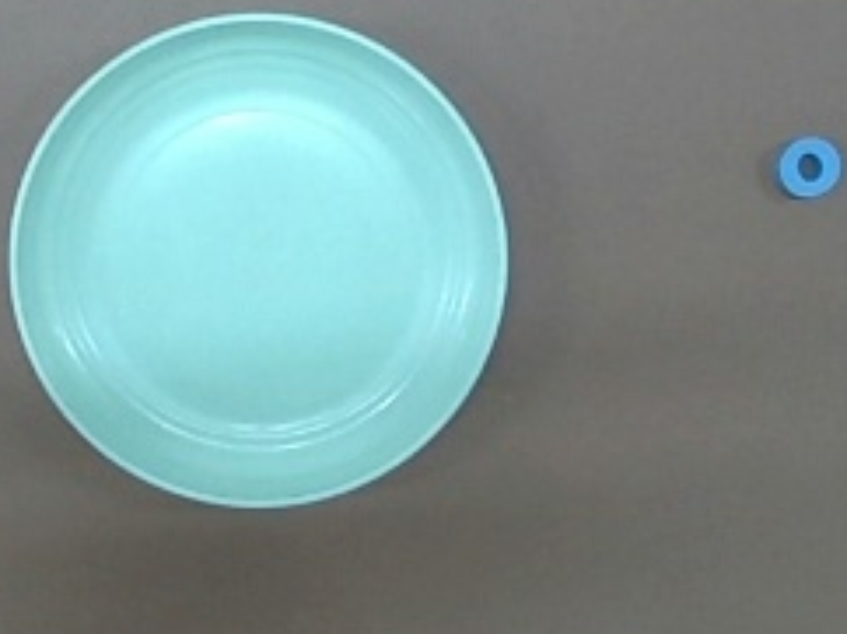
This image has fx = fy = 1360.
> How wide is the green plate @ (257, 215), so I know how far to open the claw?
19.6 cm
